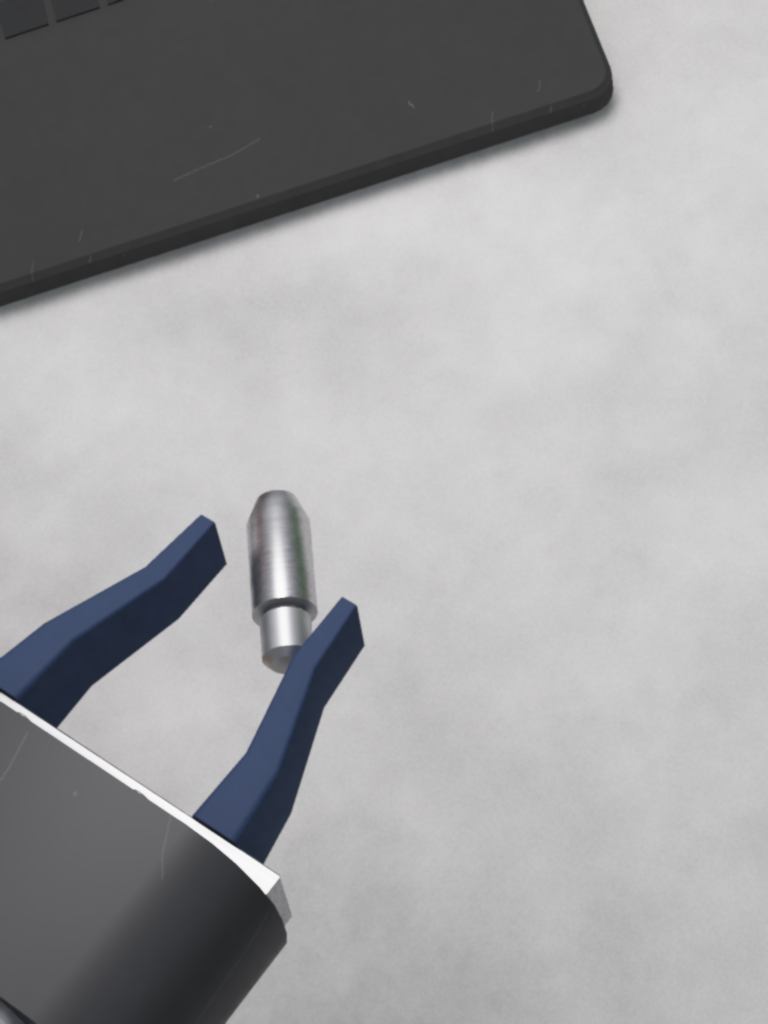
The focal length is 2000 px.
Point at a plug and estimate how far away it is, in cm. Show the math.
Position in the image: (281, 576)
Opposite edges: (250, 584), (314, 578)
Apparent size = √((314 − 250)² + (584 − 578)²) = 64 px
True size ≈ 1.5 cm
Depth = focal length × true size / apparent size = 2000 × 1.5 / 64 = 46.9 cm
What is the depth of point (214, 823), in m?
0.43
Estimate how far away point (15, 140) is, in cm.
68.5
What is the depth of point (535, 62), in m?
0.66
